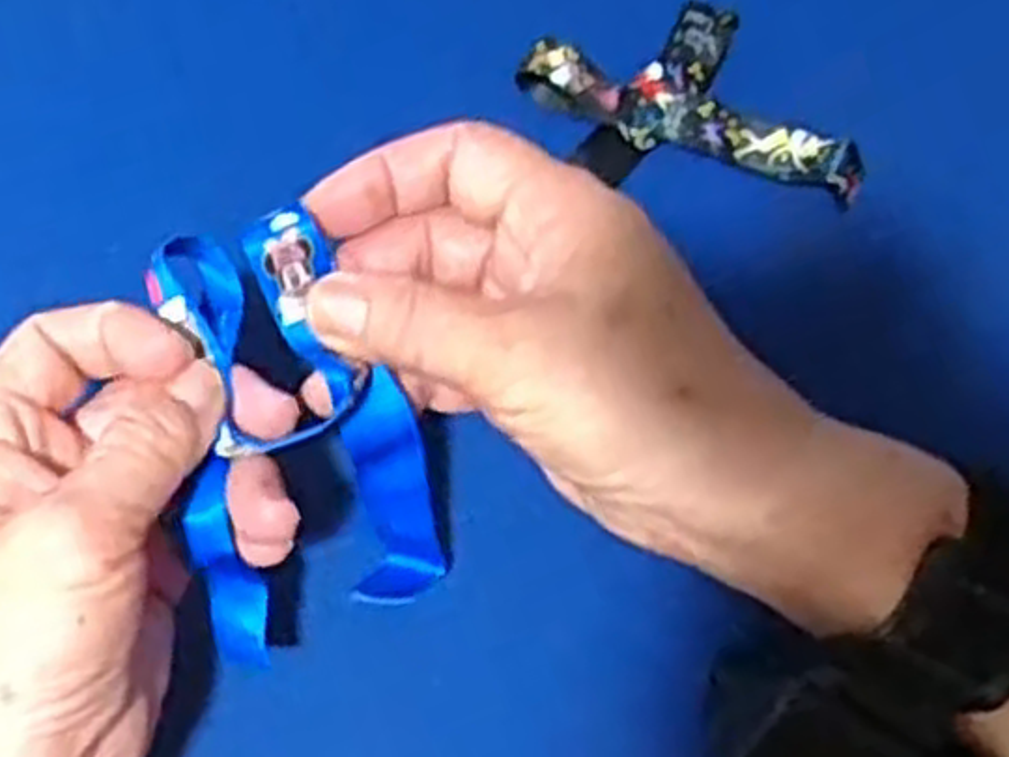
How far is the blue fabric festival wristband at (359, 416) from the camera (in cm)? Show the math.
Edges: (177, 236), (292, 643)
Real size ≈ 12.0 cm
Size in the image = √((292 - 177)² + (643 - 236)²) = 423 px
Focal length ≈ 1280 px
Depth = focal length · real size / size in the image = 1280 · 12.0 / 423 = 36.3 cm
